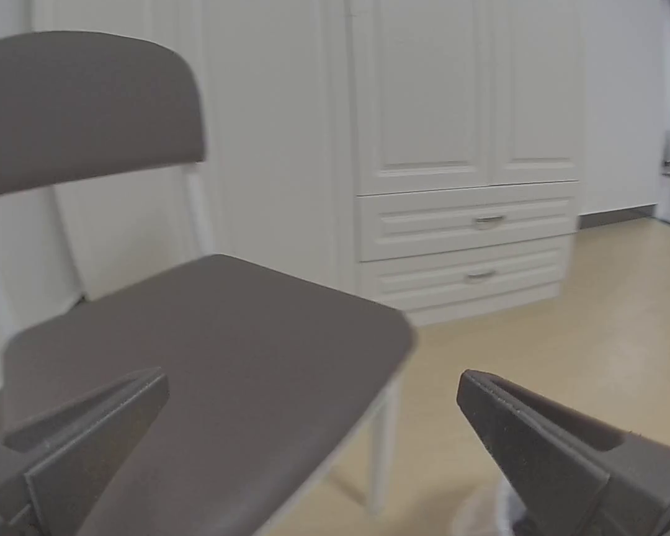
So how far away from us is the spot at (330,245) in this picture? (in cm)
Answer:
84.5 cm.
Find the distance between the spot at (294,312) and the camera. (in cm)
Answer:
36.2 cm.
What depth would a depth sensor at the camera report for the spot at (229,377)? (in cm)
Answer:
27.0 cm.
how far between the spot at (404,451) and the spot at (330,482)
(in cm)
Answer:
16.7 cm.
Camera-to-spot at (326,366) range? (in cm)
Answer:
28.5 cm.
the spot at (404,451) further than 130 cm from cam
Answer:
No.
